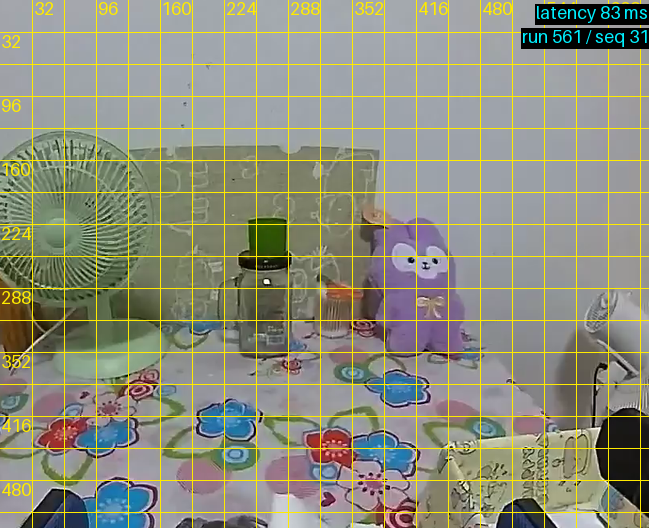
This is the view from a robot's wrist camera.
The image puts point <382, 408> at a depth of 55.6 centimetres.
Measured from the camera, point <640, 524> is 30.6 centimetres away.
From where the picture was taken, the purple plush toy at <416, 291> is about 70.3 centimetres away.
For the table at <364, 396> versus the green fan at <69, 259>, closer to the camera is the green fan.
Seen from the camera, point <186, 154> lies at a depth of 71.8 centimetres.
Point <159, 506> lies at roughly 37.5 centimetres from the camera.
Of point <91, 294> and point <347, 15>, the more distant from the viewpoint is point <347, 15>.
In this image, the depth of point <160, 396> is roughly 55.9 centimetres.
